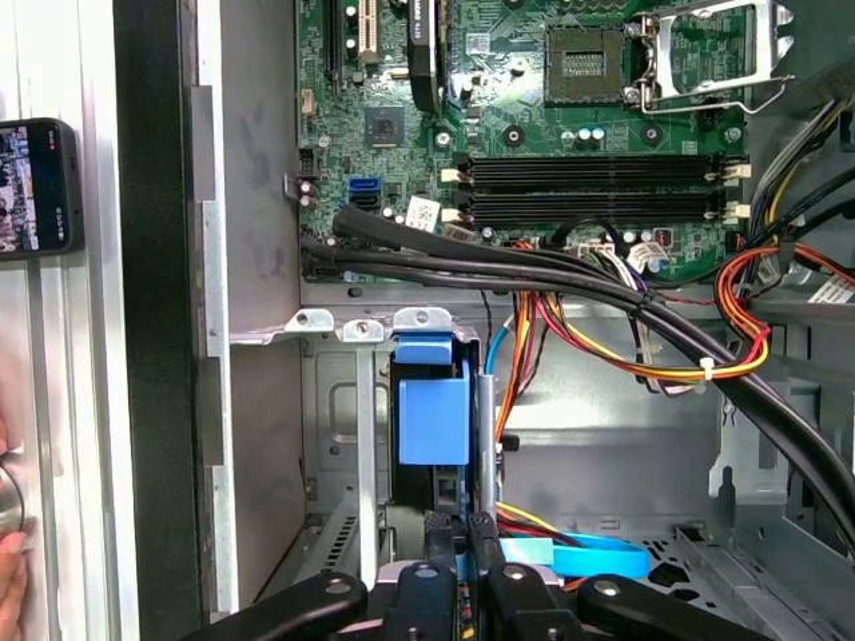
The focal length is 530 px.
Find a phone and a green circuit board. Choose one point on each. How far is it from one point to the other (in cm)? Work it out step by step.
Phone: at (38, 187), depth ~ 31.0 cm
Green circuit board: at (535, 108), depth ~ 29.0 cm
Gap across the image ~ 29.3 cm
Depth gap = 31.0 - 29.0 = 2.0 cm
Straight-line distance = sqrt(gap across the image**2 + depth gap**2) = sqrt(29.3**2 + 2.0**2) = 29.4 cm
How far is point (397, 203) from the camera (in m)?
0.295
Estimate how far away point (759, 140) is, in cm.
29.4
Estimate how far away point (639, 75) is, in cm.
28.6
